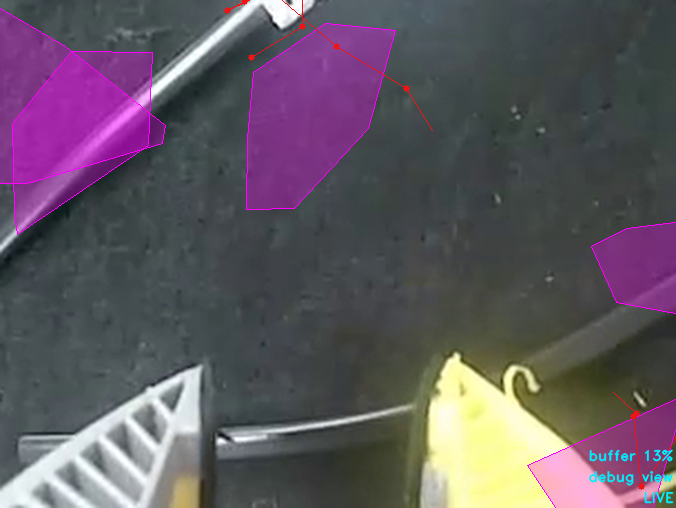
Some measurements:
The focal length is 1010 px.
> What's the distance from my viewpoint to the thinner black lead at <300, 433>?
Approx. 14.5 centimetres.
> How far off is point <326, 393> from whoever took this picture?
Approx. 14.7 centimetres.
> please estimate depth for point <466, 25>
Approx. 15.4 centimetres.
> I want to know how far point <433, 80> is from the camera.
Approx. 15.3 centimetres.
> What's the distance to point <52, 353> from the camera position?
Approx. 15.2 centimetres.
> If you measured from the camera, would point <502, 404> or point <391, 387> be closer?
Point <502, 404>.
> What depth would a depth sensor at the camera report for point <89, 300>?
Approx. 15.3 centimetres.
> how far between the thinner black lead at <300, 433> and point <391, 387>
Approx. 1.5 centimetres.
